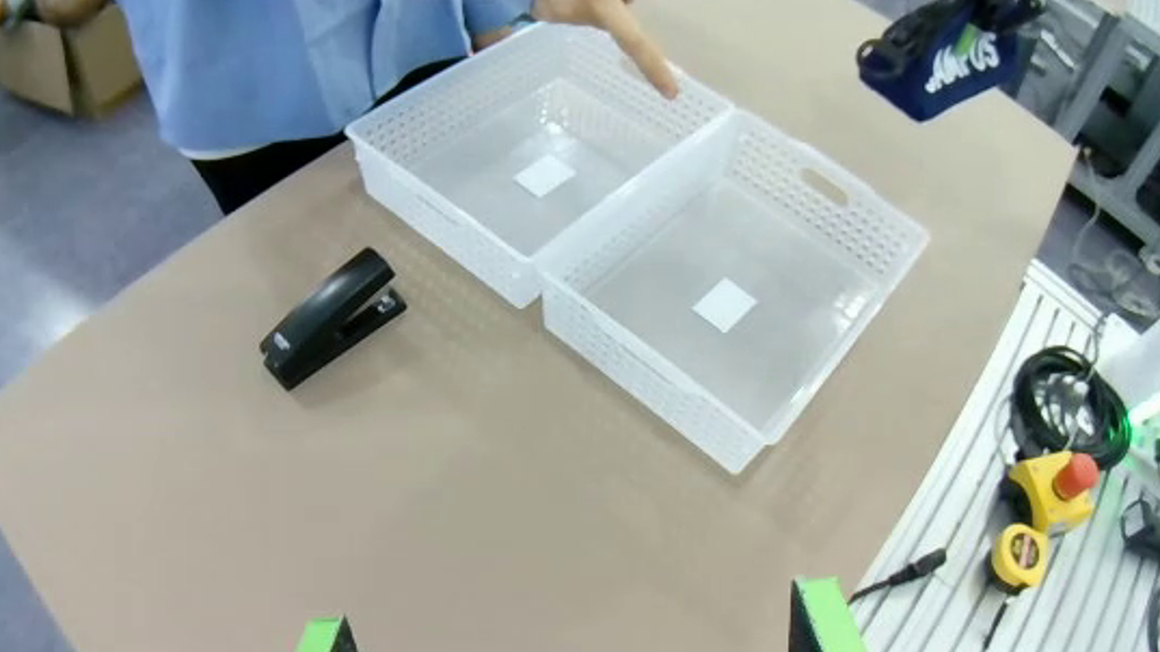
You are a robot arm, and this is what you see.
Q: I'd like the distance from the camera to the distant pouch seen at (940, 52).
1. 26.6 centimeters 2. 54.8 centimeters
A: 2
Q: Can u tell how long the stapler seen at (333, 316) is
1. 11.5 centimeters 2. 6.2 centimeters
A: 1
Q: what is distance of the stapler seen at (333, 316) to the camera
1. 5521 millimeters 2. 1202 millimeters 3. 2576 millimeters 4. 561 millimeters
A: 4
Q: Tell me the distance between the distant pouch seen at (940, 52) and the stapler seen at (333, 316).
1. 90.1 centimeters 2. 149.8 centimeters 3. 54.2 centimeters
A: 3
